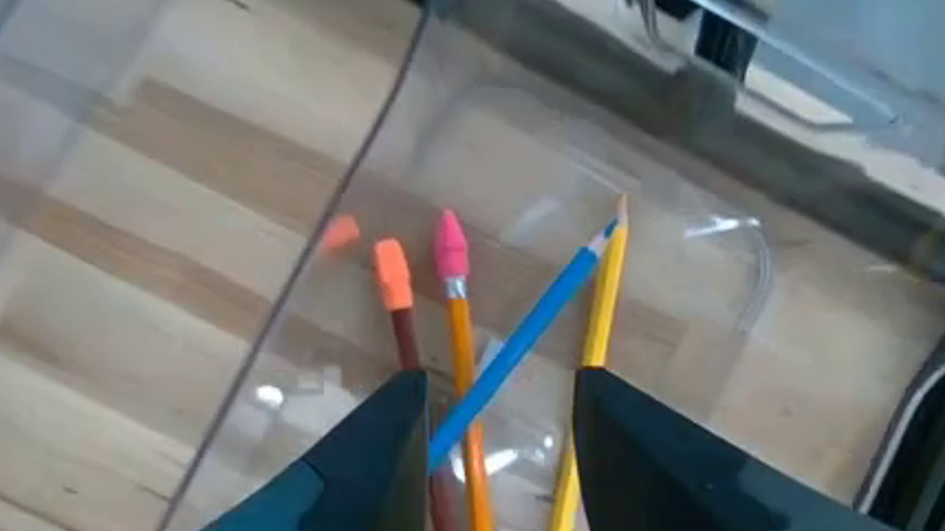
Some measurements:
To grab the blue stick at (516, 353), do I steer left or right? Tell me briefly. I'm going with right.
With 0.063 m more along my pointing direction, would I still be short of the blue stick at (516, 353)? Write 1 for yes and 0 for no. 1
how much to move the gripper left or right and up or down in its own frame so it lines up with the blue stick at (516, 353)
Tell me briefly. The gripper should go 0.016 m right and 0.065 m down.
